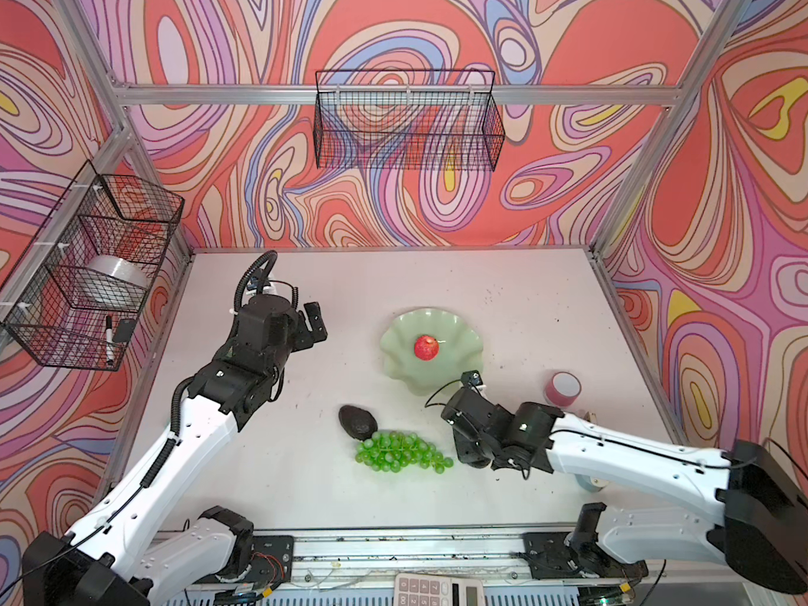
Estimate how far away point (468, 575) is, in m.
0.738
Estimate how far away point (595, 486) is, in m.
0.803
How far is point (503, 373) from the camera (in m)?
0.992
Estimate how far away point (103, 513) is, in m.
0.414
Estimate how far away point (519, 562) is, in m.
0.755
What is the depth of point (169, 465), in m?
0.453
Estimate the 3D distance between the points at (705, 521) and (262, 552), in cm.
64.8
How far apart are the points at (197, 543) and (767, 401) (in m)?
0.938
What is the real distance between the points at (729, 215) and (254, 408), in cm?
91.4
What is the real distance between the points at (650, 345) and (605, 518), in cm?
56.8
